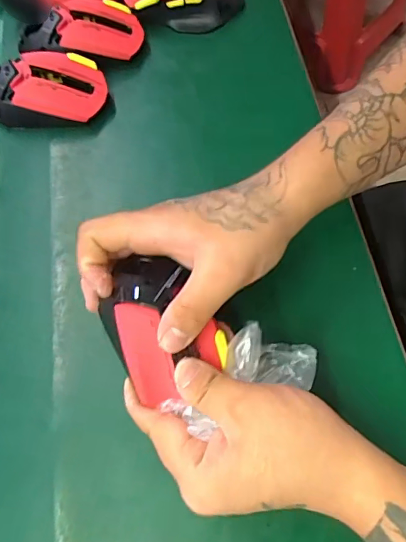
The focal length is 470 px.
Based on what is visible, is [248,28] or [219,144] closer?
[219,144]

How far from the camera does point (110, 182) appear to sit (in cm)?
40.6

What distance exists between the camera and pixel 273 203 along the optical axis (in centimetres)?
28.8

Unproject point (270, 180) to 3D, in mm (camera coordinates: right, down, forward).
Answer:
(43, -58, 298)

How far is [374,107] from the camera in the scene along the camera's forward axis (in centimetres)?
30.3

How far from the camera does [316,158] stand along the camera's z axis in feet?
0.97

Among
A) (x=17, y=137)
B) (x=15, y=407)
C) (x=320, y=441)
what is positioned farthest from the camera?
(x=17, y=137)

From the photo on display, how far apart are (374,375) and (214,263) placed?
0.19 metres

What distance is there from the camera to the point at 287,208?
288 mm

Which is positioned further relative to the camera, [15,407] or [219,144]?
[219,144]

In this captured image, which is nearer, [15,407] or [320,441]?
[320,441]

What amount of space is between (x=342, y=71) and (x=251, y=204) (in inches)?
46.18

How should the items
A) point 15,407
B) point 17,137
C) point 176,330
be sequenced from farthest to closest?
point 17,137 > point 15,407 > point 176,330

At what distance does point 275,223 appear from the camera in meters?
0.28

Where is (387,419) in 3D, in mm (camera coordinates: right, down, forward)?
(145, 117, 365)

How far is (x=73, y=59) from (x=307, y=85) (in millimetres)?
217

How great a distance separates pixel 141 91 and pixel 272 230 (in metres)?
0.24

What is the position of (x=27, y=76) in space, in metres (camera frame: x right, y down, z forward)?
(-0.151, -0.168, 0.414)

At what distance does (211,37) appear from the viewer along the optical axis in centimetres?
47.5

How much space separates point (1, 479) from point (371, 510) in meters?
0.23

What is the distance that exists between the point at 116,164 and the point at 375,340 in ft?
0.87

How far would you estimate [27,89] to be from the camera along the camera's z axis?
410mm

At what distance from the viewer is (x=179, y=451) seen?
10.36 inches
